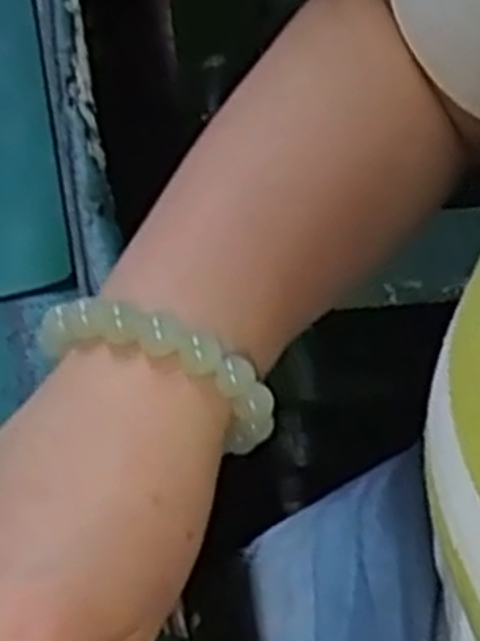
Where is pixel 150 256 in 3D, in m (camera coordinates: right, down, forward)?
(-0.026, -0.019, 0.323)

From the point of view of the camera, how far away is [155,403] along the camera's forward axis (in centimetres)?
29.3

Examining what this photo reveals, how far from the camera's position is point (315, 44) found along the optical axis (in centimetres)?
38.0

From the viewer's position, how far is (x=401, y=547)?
0.54 meters

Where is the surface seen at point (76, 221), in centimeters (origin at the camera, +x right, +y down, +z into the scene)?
(-7.0, -4.2, 47.4)

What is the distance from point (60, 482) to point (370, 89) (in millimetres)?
162

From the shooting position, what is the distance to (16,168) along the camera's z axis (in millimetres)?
498

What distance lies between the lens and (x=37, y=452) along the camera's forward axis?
298mm

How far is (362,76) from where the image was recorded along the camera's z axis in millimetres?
359

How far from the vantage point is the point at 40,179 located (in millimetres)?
493

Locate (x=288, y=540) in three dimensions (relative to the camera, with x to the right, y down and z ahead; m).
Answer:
(0.027, 0.122, 0.608)

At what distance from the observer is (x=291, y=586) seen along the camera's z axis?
22.86 inches

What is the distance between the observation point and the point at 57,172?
495 millimetres

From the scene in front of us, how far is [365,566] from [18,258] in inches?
8.95

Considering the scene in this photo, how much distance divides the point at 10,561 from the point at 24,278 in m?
0.20
